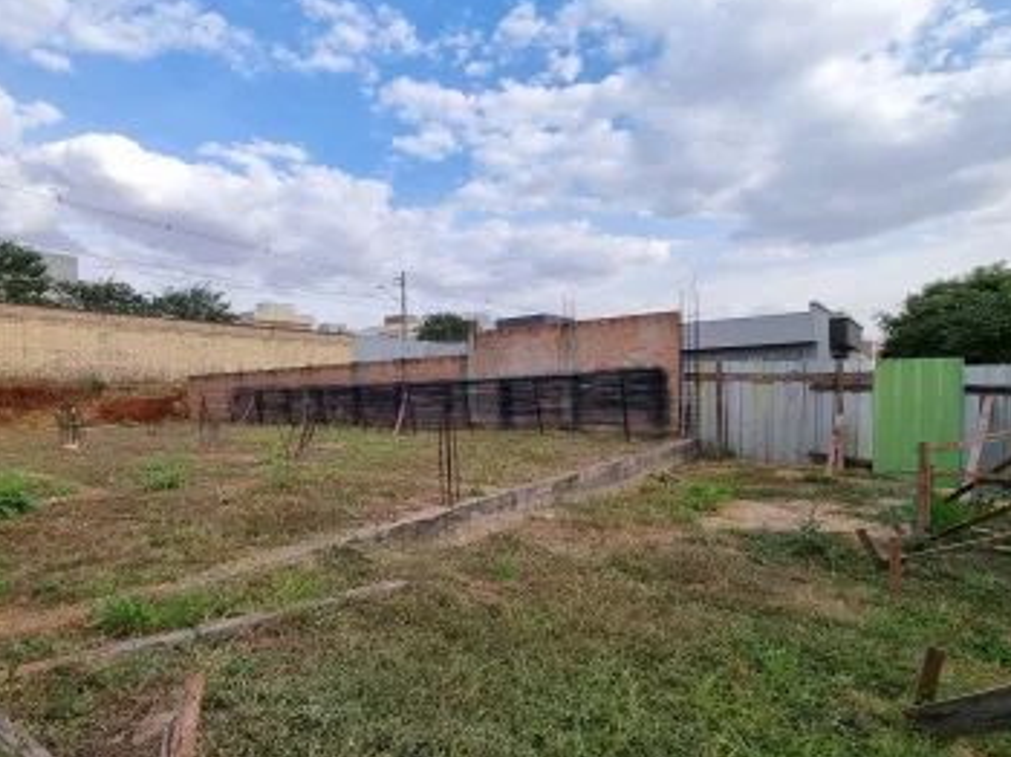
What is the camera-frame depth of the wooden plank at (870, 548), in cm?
439.5
